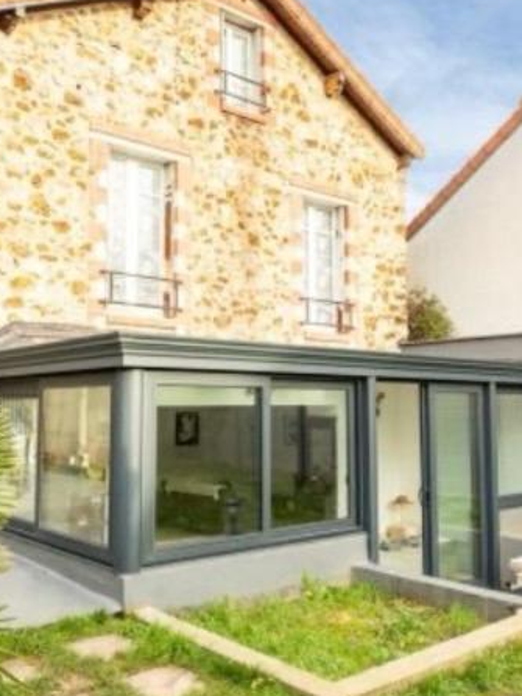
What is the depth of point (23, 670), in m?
4.38
